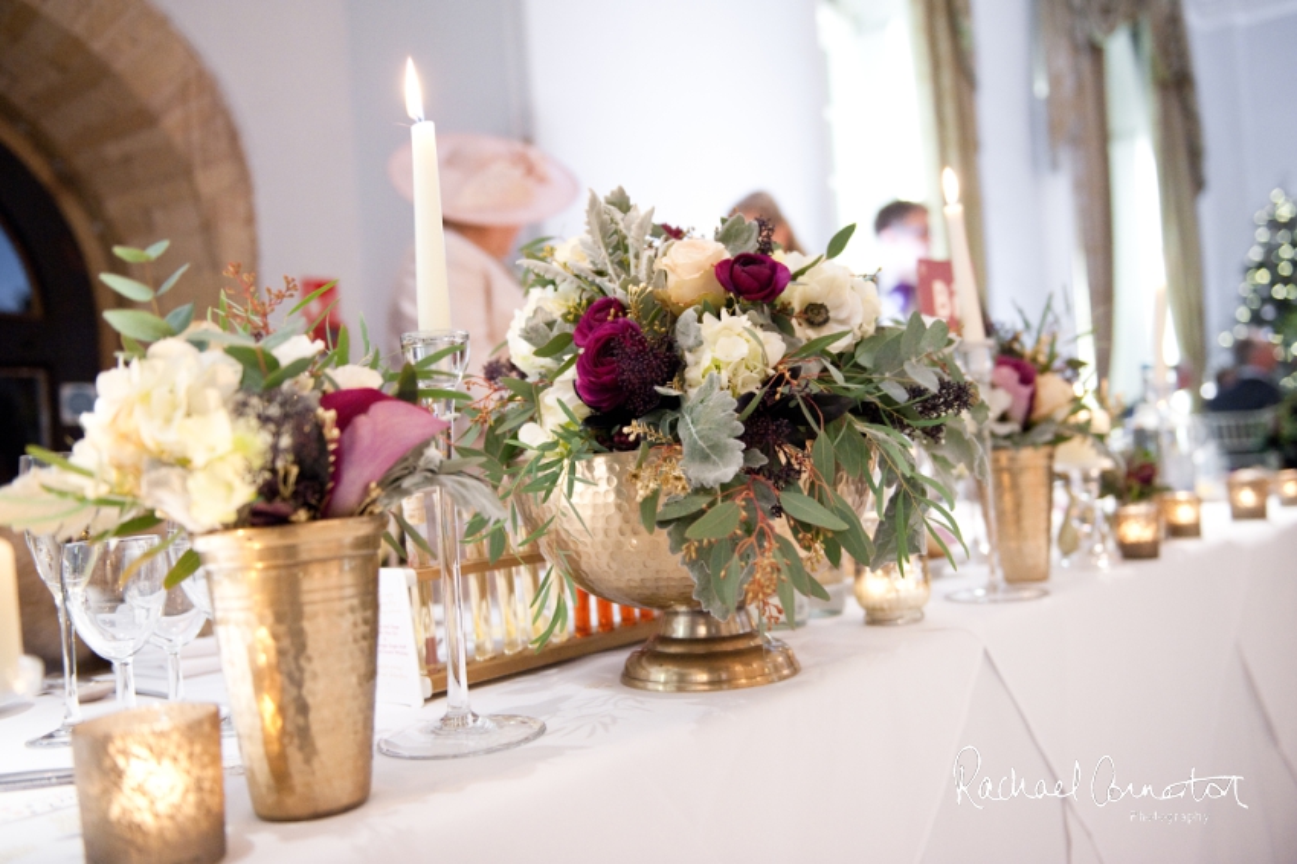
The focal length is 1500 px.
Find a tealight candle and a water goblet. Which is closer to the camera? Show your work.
Tealight candle: pixel (893, 593), depth: about 136.2 cm
Water goblet: pixel (67, 640), depth: about 118.3 cm
Compare the depths: 118.3 < 136.2
Closer: water goblet
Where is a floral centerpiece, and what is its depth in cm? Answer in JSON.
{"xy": [725, 400], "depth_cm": 100.2}
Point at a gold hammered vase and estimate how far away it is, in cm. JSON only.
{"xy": [301, 657], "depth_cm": 85.3}
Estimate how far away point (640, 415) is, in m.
1.064
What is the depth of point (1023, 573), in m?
1.603
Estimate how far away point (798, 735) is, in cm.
107.3
